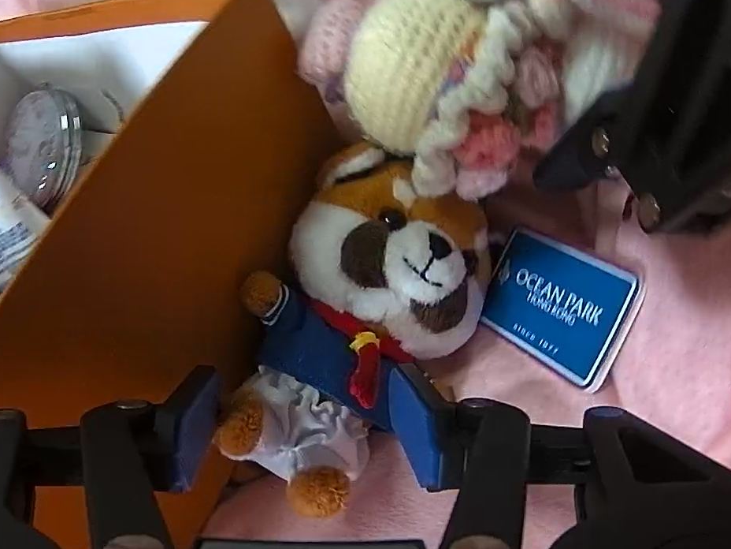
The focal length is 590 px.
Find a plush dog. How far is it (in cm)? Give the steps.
Pixel: (391, 265)
Edge pixels: (241, 298), (424, 357)
Apparent size = √((424 − 241)² + (357 − 298)²) = 192 px
Physical size ≈ 5.8 cm
Depth = focal length × physical size / apparent size = 590 × 5.8 / 192 = 17.8 cm
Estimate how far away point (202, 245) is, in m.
0.171
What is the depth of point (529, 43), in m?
0.139
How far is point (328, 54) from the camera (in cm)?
17.9
